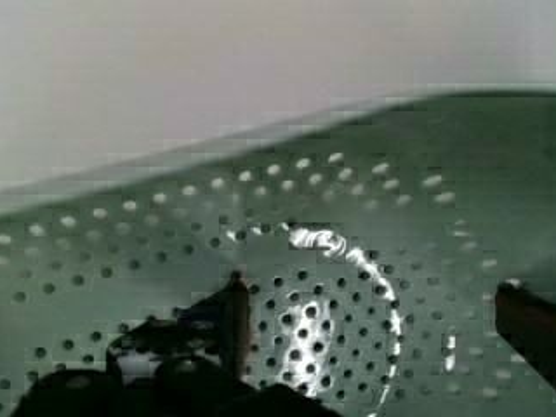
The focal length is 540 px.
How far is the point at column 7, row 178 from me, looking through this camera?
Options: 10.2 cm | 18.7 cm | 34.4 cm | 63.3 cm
18.7 cm
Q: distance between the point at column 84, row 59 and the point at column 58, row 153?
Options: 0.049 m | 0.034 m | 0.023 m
0.034 m
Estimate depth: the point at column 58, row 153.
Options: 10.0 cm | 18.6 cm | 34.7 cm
18.6 cm
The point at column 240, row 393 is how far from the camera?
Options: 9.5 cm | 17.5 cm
9.5 cm
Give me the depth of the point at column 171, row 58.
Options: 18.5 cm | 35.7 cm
18.5 cm
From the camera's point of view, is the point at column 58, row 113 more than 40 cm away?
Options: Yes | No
No
